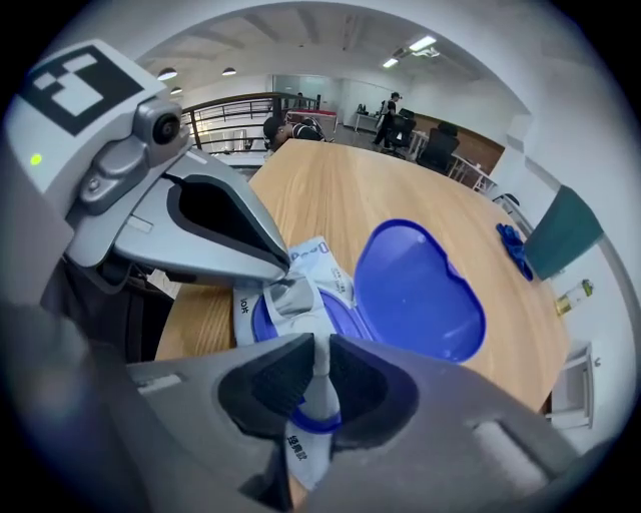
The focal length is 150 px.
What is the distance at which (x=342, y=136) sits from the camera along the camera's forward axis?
3417 mm

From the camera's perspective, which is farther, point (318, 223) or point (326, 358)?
point (318, 223)

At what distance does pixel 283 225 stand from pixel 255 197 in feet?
0.255

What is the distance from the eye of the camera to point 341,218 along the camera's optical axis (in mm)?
207

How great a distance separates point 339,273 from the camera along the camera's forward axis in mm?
122

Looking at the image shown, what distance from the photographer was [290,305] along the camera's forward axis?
110 millimetres

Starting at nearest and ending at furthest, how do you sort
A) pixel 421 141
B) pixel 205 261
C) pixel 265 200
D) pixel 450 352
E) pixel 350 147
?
pixel 205 261 < pixel 450 352 < pixel 265 200 < pixel 350 147 < pixel 421 141

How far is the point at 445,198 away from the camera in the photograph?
0.331 m

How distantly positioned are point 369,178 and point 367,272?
24.6cm

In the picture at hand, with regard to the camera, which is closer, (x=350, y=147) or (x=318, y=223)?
(x=318, y=223)

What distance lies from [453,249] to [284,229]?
0.881ft

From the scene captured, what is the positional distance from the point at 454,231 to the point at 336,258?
0.858 ft

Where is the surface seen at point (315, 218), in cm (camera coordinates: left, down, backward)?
(0.9, -5.1, -20.0)

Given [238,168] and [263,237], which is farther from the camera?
[238,168]

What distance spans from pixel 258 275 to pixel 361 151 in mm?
529

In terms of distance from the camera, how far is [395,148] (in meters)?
2.901

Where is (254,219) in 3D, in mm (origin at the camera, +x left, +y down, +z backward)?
(47, -25, -98)

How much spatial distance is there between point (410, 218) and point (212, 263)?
0.903 ft

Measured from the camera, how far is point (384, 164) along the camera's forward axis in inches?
15.39

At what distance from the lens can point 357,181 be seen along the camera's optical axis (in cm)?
28.6

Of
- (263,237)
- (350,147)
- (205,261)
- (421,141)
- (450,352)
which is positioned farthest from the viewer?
(421,141)

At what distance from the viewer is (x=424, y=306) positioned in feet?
0.488

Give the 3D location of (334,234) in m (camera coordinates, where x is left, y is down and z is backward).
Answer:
(-0.014, -0.027, -0.186)

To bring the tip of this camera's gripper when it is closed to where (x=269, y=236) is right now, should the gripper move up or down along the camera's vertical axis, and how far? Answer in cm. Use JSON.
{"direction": "up", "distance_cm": 6.7}

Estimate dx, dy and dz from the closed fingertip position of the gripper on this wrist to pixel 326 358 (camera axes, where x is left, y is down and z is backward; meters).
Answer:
(-0.009, 0.027, 0.002)

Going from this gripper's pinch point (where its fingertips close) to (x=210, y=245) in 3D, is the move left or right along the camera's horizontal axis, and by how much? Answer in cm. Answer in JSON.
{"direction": "left", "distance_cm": 5.4}

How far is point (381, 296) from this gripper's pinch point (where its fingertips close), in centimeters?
8.0
